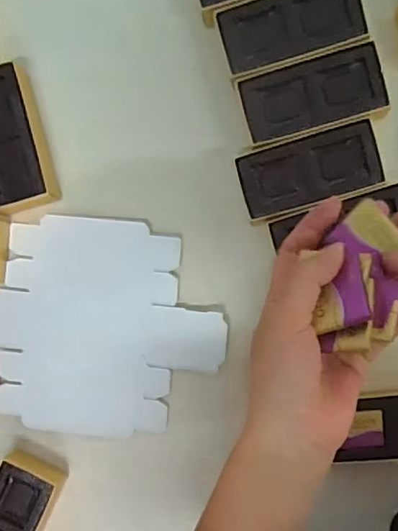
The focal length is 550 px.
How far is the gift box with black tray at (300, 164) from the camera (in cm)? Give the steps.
Endpoints: (241, 190), (378, 150)
Physical size ≈ 11.9 cm
Apparent size = √((378 − 241)² + (190 − 150)²) = 143 px
Depth = focal length × physical size ÷ apparent size = 550 × 11.9 ÷ 143 = 45.8 cm
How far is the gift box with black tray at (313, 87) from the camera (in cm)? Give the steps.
Endpoints: (244, 114), (383, 74)
Physical size ≈ 11.9 cm
Apparent size = √((383 − 244)² + (114 − 74)²) = 145 px
Depth = focal length × physical size ÷ apparent size = 550 × 11.9 ÷ 145 = 45.1 cm
